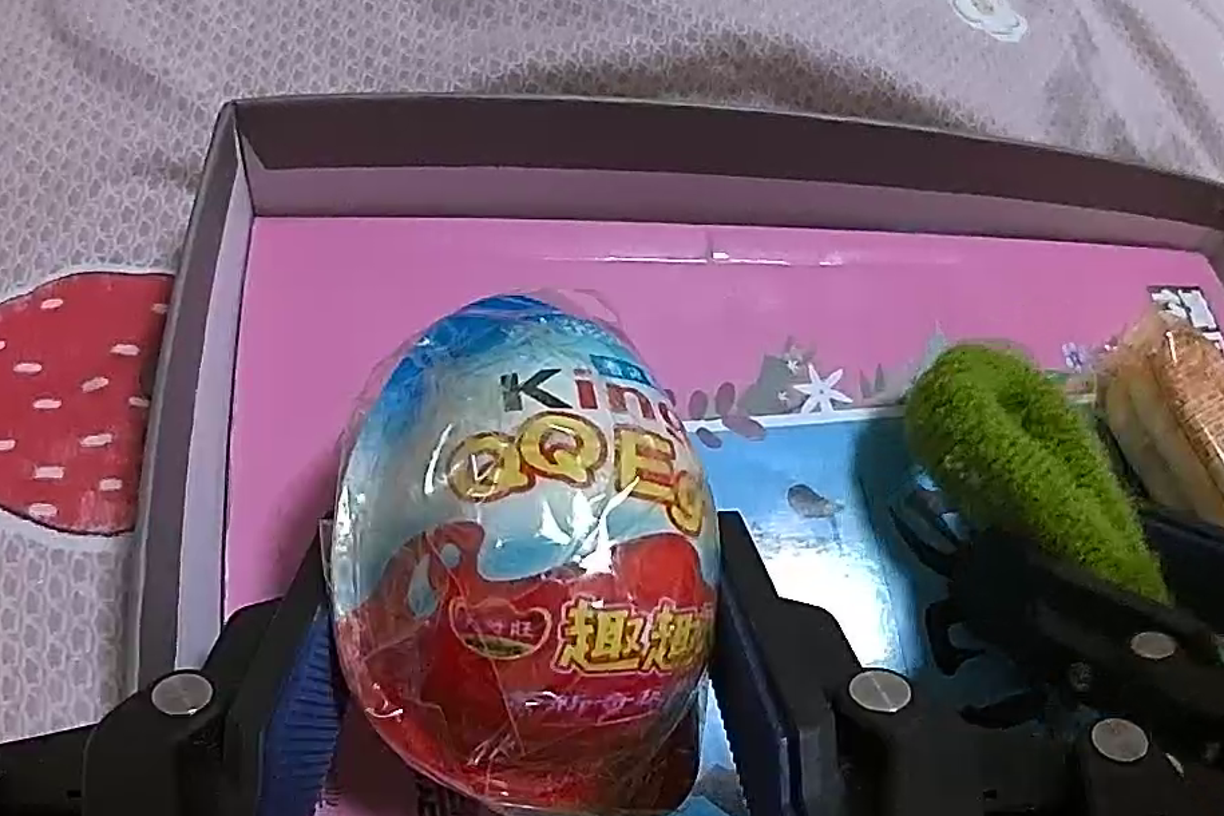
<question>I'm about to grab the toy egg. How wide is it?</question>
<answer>About 0.05 m</answer>
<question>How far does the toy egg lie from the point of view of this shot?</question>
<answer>About 0.09 m</answer>
